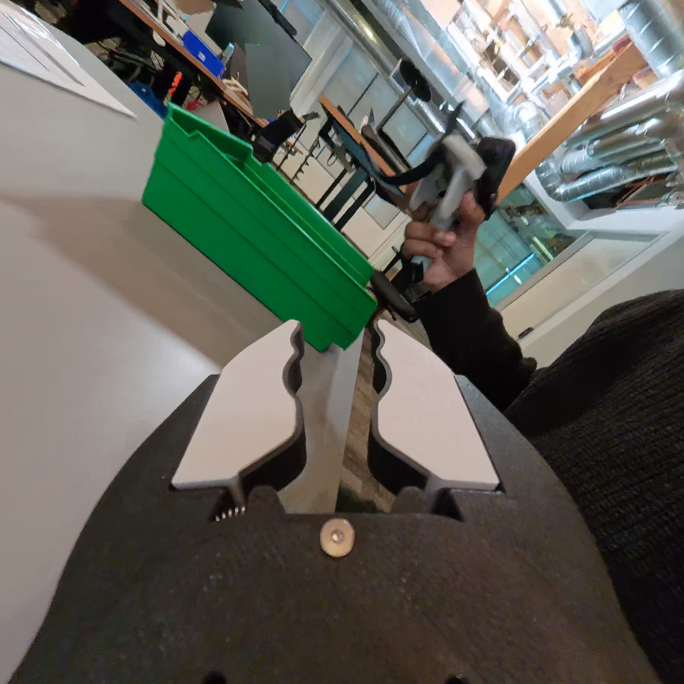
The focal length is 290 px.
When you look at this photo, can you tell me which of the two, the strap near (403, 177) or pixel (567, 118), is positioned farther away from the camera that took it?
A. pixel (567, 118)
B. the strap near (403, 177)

A

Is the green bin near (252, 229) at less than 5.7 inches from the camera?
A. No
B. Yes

A

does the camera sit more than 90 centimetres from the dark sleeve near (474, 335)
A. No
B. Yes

A

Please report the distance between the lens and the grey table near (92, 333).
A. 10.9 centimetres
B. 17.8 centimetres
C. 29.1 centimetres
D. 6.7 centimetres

B

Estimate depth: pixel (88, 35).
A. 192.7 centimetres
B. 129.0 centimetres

A

